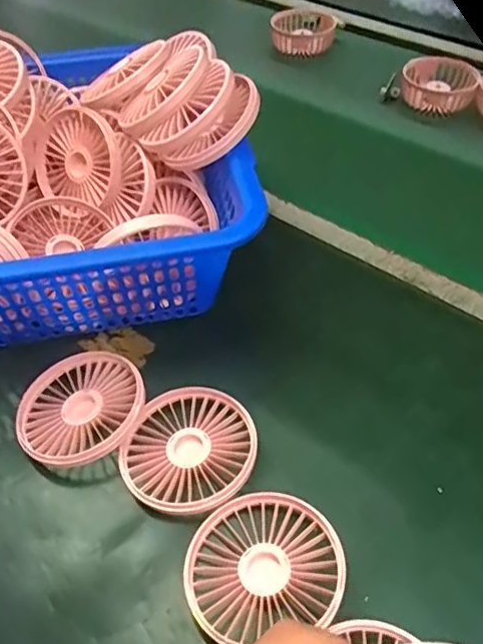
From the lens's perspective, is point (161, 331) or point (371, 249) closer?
point (161, 331)

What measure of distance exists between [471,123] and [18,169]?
1.753 ft

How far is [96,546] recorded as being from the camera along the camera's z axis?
1.139 feet

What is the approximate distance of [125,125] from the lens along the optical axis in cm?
45.2

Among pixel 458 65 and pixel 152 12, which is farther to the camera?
pixel 152 12

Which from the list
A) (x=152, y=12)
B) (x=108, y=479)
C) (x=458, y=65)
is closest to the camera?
(x=108, y=479)

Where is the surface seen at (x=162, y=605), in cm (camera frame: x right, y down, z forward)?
(-4.5, 16.2, 32.3)

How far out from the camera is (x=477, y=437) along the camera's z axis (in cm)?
38.8

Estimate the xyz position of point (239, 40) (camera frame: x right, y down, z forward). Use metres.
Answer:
(-0.003, -0.586, 1.186)

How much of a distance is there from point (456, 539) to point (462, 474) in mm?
45

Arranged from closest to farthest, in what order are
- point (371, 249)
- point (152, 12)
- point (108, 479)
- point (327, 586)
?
point (327, 586), point (108, 479), point (371, 249), point (152, 12)

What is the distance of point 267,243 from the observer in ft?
1.593

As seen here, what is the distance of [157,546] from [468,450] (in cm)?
21.4

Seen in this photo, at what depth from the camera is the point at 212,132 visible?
0.436 metres

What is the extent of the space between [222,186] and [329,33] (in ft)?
1.570

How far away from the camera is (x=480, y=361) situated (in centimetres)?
42.5

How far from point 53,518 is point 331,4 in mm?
888

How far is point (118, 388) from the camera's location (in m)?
0.400

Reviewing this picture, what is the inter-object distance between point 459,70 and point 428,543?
583 mm

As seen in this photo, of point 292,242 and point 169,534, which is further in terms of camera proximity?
point 292,242

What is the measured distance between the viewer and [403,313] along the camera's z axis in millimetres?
453

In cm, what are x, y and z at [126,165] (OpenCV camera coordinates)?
(-9.3, -12.7, 46.2)

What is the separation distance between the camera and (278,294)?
464 millimetres
